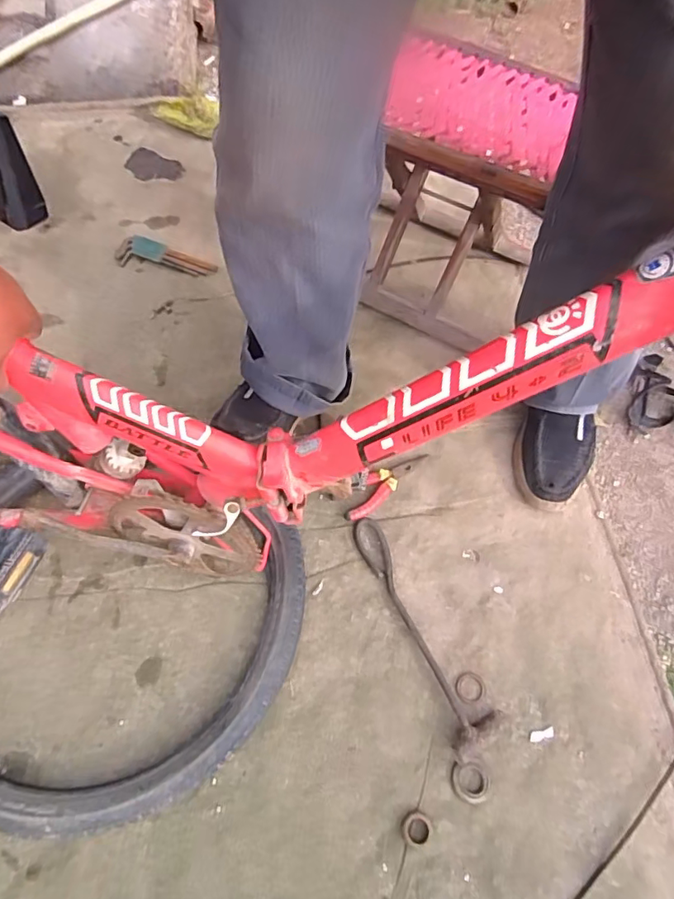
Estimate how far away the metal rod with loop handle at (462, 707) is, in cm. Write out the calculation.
Endpoints: (369, 518), (484, 740)
True span ≈ 30.3 cm
Span in the image = √((484 - 369)² + (740 - 518)²) = 250 px
Focal length ≈ 540 px
Depth = focal length × true span / span in the image = 540 × 30.3 / 250 = 65.4 cm
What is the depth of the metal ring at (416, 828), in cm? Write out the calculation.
Endpoints: (416, 809), (416, 847)
True span ≈ 4.1 cm
Span in the image = 847 - 809 = 38 px
Depth = focal length × true span / span in the image = 540 × 4.1 / 38 = 58.3 cm
